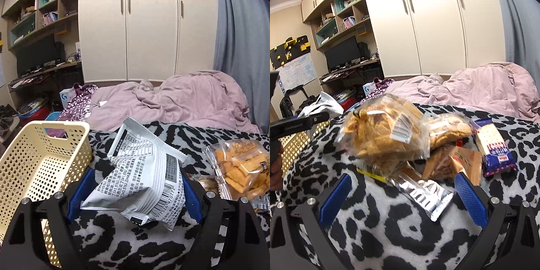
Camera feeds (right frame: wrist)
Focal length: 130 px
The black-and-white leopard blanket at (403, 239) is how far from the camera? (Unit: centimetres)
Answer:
The black-and-white leopard blanket at (403, 239) sits about 10.5 centimetres away.
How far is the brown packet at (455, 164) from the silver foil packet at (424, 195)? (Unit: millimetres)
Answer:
Around 51 millimetres, point to point.
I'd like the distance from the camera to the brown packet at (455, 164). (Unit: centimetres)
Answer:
That's 13.7 centimetres.
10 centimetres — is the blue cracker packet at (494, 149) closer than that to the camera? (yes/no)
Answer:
no
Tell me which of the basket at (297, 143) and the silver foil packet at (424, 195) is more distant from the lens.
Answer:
That would be the basket.
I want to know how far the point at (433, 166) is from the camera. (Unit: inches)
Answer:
It's about 6.0 inches away.
